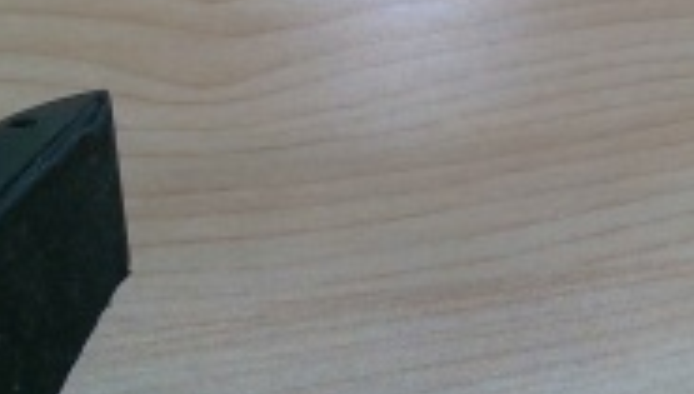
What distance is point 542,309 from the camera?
0.133 metres

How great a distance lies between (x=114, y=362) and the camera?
12.2cm

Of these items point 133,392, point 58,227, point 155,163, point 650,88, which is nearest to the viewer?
point 58,227

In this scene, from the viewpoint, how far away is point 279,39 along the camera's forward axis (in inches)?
6.51

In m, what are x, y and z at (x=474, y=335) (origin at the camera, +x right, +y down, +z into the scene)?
(0.020, 0.021, 0.129)

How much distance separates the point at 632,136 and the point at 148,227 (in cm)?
9.2

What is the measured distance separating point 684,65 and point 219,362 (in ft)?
0.379

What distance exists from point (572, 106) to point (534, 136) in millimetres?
13

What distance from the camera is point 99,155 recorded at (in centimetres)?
9.2

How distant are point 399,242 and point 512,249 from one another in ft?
0.064

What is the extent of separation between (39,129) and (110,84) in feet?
0.228

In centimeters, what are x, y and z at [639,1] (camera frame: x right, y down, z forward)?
(6.8, -4.5, 18.2)

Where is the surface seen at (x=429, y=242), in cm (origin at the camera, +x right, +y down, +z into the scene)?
(1.4, 0.7, 13.9)

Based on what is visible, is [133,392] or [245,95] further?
[245,95]

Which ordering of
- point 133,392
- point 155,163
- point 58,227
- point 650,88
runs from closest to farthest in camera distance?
point 58,227
point 133,392
point 155,163
point 650,88

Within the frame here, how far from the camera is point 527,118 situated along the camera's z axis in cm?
15.8

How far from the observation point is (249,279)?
13.2cm

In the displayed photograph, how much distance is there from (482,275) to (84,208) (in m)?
0.070

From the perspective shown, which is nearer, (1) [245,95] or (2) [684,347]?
(2) [684,347]

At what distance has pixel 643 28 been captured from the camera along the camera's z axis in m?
0.177

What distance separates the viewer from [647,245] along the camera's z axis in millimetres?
141

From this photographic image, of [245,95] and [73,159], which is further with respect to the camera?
[245,95]

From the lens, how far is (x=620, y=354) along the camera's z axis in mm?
129
